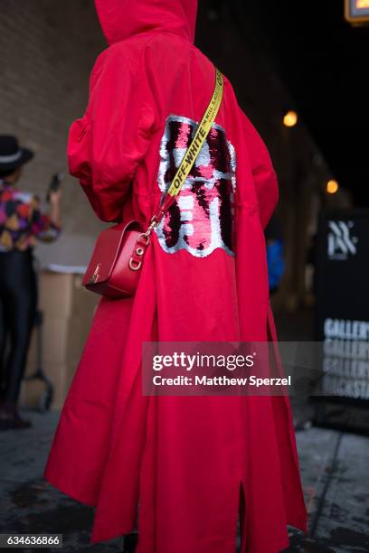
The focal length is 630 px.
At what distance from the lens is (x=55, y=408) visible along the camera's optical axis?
4586 millimetres

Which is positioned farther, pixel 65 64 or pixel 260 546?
pixel 65 64

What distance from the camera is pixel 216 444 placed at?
1.79 m

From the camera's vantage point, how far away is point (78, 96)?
254 inches

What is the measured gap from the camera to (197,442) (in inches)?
70.1

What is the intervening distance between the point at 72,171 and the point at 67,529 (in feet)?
4.59

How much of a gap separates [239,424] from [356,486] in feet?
5.10

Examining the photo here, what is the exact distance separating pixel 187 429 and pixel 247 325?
0.38 m

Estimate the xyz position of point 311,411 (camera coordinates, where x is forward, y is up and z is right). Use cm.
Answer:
(470, -100, 94)

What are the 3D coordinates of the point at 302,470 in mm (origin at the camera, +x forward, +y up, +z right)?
(3314, -1013, 617)

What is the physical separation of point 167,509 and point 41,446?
205 centimetres

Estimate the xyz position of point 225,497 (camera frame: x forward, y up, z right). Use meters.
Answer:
(1.78, -0.62, 0.12)

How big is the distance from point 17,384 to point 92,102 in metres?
2.64

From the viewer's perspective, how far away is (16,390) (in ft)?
13.4

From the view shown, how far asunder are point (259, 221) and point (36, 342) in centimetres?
305

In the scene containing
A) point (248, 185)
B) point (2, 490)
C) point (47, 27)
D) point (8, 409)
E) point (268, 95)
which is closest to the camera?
point (248, 185)

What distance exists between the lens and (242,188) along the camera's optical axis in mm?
2016

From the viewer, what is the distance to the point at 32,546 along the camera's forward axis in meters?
2.28

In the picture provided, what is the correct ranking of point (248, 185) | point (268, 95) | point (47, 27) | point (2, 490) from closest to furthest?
point (248, 185), point (2, 490), point (47, 27), point (268, 95)

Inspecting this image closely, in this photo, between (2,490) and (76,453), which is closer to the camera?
(76,453)

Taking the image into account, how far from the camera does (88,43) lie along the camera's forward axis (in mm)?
6586

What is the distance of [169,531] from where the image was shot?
1710mm
